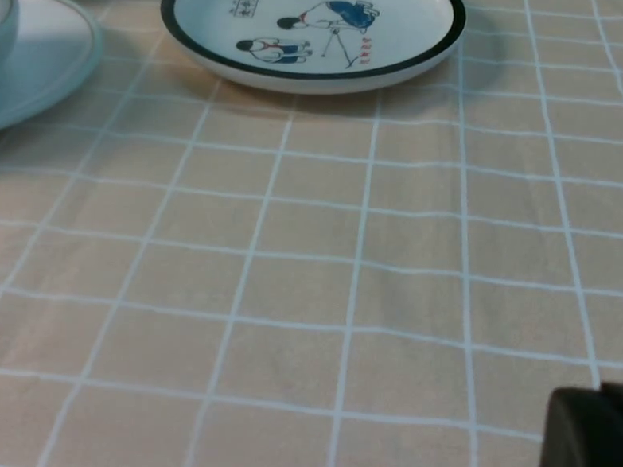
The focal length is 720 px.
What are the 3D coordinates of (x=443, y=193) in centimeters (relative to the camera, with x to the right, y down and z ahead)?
(6.7, -2.0, 36.3)

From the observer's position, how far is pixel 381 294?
31.0 cm

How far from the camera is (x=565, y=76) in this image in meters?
0.45

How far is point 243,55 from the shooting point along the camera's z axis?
0.45 meters

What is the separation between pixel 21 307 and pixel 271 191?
0.13 m

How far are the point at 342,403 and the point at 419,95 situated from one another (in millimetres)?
225

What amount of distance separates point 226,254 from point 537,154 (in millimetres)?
181

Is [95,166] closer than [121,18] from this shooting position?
Yes

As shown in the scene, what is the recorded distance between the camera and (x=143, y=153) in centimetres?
38.3

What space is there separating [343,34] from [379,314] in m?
0.24

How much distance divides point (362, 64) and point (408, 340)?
215mm

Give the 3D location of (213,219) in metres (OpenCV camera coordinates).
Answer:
(-0.046, -0.006, 0.344)

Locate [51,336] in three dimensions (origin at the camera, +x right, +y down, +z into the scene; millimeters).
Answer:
(-103, 41, 290)

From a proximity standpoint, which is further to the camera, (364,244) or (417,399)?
(364,244)

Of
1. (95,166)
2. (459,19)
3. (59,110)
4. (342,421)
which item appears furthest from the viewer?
(459,19)

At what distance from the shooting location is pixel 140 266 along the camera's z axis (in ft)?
1.05

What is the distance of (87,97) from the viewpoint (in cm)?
42.0

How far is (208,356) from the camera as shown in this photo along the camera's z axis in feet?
0.93

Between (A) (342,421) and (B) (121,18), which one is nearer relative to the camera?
(A) (342,421)

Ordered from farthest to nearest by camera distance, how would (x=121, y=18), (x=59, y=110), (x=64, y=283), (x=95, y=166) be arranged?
(x=121, y=18)
(x=59, y=110)
(x=95, y=166)
(x=64, y=283)

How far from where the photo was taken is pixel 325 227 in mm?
342

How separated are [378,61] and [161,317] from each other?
0.754 ft

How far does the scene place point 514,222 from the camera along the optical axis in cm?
34.8
